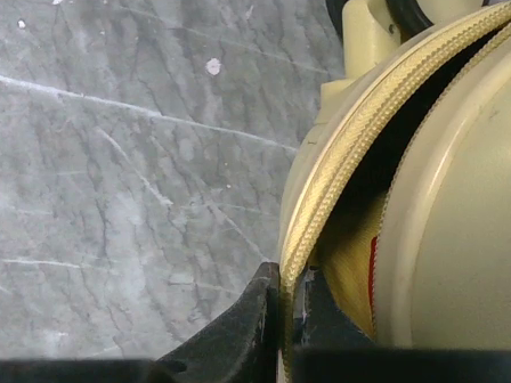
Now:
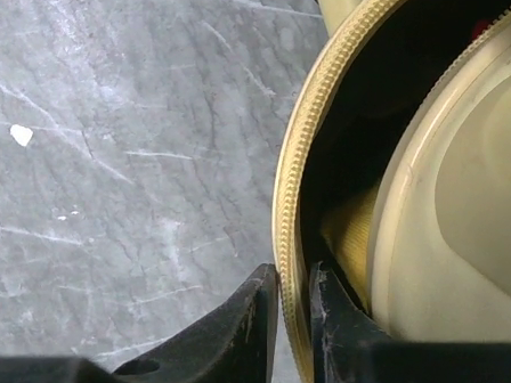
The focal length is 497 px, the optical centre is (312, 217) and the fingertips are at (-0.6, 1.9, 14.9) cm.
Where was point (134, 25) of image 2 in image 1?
[18, 127]
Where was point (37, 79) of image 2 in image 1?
out of view
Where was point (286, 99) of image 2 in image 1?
[184, 209]
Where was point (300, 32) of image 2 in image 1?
[201, 143]
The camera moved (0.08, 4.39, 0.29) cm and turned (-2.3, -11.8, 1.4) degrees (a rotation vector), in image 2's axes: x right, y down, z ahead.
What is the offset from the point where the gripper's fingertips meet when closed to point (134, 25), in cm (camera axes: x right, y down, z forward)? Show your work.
In image 1: (18, 127)
Lens distortion: small
With the camera's turn undone = (18, 127) rotated by (2.3, 11.8, -1.4) degrees = (139, 121)
Disparity in y = 121 - 25 = 96 px
Pixels from centre = 121 - 217 = -96 px
Depth = (focal length * move down - pixels from centre * move ahead) / disparity = (497 * 4.39 - (-96) * 0.29) / 96 = (2181.83 - (-27.84)) / 96 = 2209.67 / 96 = 23.0 cm
Right of the camera = (x - centre x) * depth / focal length = (134 - 312) * 23.0 / 497 = -8.2 cm
Down from the camera = (y - centre y) * depth / focal length = (25 - 217) * 23.0 / 497 = -8.9 cm
Offset = (right, down, depth) - fingertips = (-8.2, -8.9, 23.0) - (-0.6, 1.9, 14.9) = (-7.6, -10.8, 8.1) cm
Between the fingers? no
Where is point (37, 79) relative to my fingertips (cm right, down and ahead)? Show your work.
In image 1: out of view, so can't triangulate
Depth by eye ≈ 23.0 cm
Right of the camera ≈ -12.9 cm
Down from the camera ≈ -6.5 cm
Offset = (right, down, depth) - fingertips = (-12.9, -6.5, 23.0) - (-0.6, 1.9, 14.9) = (-12.3, -8.4, 8.1) cm
Between the fingers? no
